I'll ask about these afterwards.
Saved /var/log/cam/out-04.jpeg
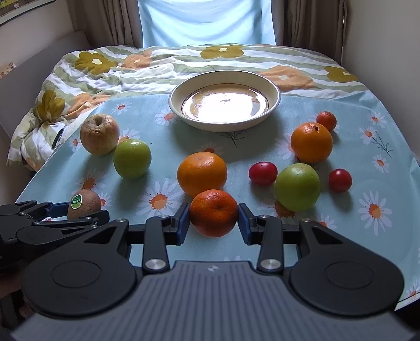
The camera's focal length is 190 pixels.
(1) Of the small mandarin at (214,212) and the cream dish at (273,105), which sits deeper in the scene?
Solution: the cream dish
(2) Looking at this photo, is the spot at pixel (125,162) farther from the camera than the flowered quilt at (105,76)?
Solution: no
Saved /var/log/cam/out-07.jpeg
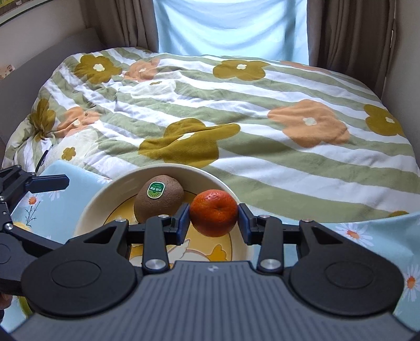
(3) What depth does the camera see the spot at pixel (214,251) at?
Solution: 187 millimeters
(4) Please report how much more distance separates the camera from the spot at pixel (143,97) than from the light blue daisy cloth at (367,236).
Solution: 634 millimeters
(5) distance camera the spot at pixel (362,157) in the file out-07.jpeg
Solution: 459 millimeters
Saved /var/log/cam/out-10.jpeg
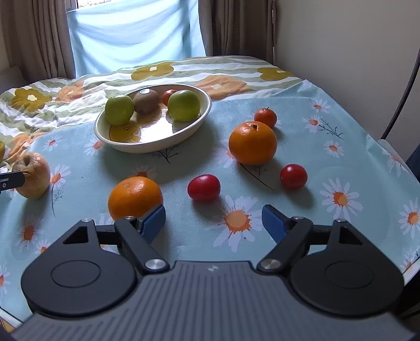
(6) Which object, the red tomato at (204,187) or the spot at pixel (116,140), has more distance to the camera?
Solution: the spot at pixel (116,140)
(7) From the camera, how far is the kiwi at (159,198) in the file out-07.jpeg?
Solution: 198 millimeters
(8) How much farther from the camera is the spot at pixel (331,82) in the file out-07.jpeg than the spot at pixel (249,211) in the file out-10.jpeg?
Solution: 558 millimeters
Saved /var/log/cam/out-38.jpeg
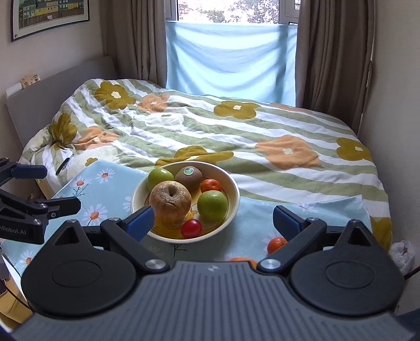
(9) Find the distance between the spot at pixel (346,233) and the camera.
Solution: 68 millimeters
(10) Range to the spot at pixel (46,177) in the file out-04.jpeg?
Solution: 251 millimeters
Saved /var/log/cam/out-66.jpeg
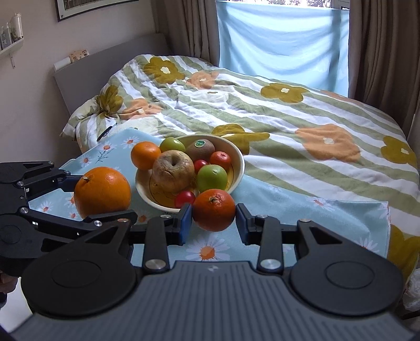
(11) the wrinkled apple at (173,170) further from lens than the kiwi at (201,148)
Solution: no
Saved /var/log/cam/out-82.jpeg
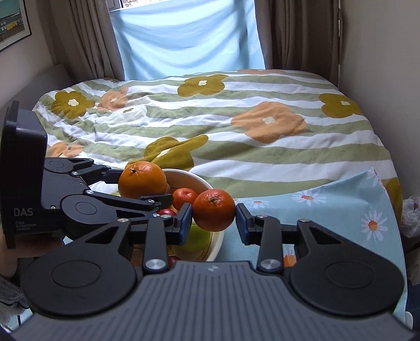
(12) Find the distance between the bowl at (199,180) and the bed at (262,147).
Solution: 397 millimeters
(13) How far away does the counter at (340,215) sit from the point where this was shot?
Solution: 246 millimeters
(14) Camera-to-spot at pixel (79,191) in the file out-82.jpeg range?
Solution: 142 millimeters
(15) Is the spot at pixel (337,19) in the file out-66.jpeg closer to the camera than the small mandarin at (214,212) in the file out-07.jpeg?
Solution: no
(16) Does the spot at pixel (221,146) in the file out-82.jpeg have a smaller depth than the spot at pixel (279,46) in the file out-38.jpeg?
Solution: yes
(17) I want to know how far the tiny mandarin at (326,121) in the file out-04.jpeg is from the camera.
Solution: 280 millimeters
